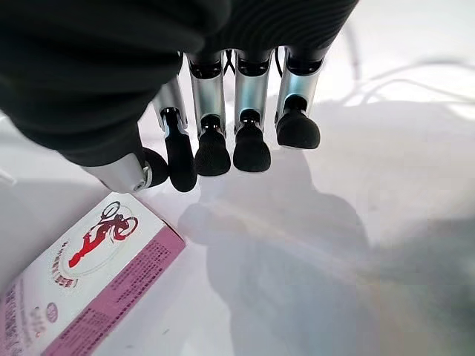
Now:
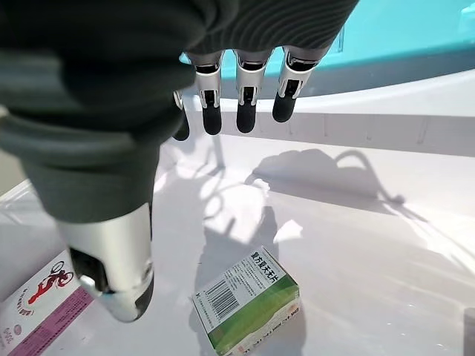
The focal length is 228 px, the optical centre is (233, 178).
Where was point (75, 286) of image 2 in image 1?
[143, 240]
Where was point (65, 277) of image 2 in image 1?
[125, 226]
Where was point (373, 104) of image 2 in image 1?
out of view
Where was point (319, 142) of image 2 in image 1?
out of view
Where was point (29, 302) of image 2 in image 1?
[70, 265]
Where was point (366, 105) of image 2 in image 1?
out of view
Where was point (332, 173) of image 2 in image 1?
out of view
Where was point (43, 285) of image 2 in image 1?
[91, 238]
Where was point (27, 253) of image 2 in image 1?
[63, 188]
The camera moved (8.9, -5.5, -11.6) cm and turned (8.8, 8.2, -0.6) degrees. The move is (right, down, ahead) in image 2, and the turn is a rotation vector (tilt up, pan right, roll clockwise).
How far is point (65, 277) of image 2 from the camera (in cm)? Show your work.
In image 1: (125, 226)
Lens distortion: small
Without the rotation = (125, 226) rotated by (-8.8, -8.2, 0.6) degrees = (74, 269)
Disparity in x = 74 - 65 = 9 px, too small to triangulate
Depth by eye: about 24.2 cm
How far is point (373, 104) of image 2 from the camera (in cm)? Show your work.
In image 1: out of view, so can't triangulate
Depth by eye: about 15.4 cm
